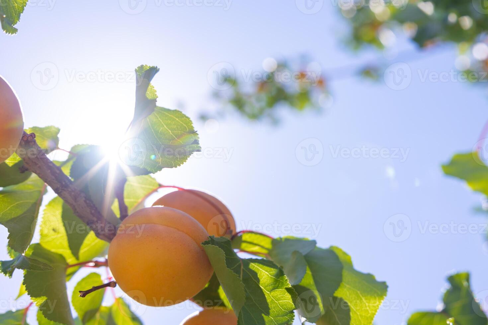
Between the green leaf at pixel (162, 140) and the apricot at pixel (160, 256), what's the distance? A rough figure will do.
6cm
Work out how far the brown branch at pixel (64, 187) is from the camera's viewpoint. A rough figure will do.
26cm
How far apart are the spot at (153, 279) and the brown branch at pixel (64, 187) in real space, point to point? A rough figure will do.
6cm
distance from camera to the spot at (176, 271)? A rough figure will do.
25cm
